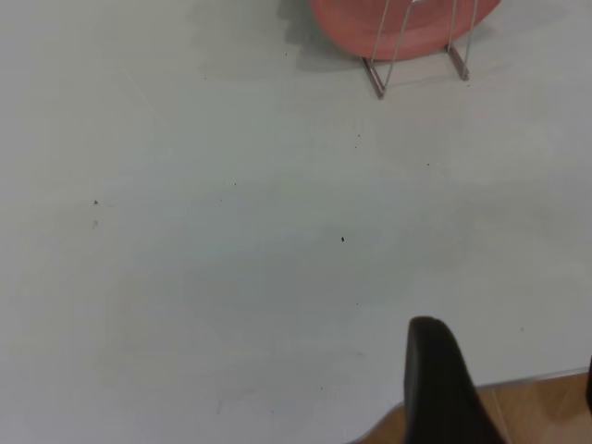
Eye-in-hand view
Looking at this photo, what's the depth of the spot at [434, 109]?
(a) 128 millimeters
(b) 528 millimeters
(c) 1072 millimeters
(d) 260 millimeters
b
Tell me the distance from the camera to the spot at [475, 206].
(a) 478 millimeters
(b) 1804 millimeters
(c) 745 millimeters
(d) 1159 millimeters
a
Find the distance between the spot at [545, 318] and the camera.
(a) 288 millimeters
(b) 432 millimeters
b
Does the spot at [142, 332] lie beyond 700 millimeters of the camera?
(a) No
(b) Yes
a
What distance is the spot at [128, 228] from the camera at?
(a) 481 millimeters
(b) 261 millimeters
a
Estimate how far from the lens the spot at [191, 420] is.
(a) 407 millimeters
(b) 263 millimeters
a
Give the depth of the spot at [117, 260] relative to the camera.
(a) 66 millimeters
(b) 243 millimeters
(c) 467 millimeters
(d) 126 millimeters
c
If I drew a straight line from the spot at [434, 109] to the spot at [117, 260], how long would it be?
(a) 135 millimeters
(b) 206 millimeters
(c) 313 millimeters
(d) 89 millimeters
c
